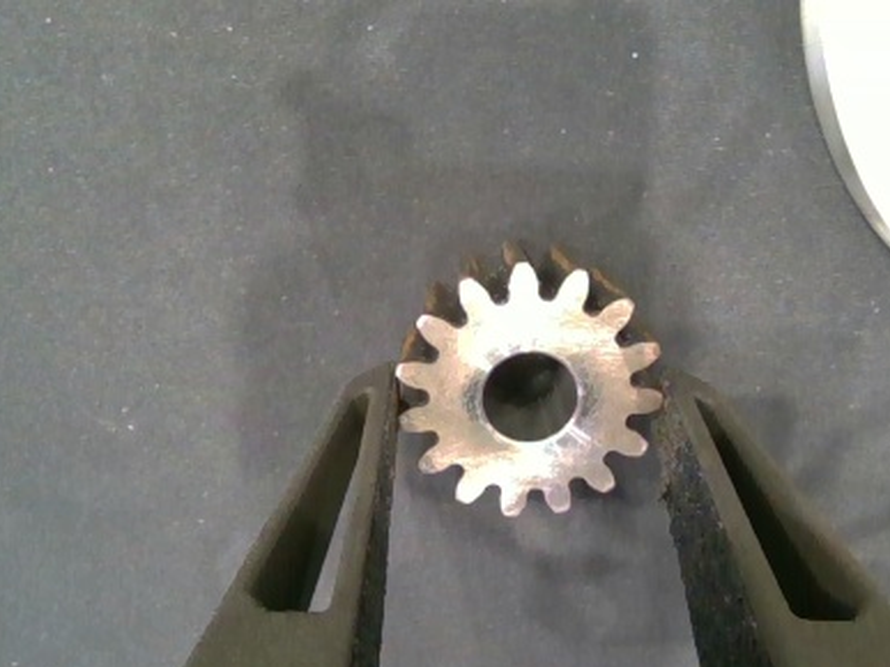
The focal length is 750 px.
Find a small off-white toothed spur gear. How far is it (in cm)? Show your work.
Location: (532, 341)
Endpoints: (519, 265), (539, 488)
Size in pixels = sqrt((539 - 519)^2 + (488 - 265)^2) = 224 px
True size: about 3.9 cm
Depth = focal length * true size / size in pixels = 750 * 3.9 / 224 = 13.1 cm
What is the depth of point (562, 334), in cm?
11.9
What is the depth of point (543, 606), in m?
0.164
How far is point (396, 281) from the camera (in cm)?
13.5
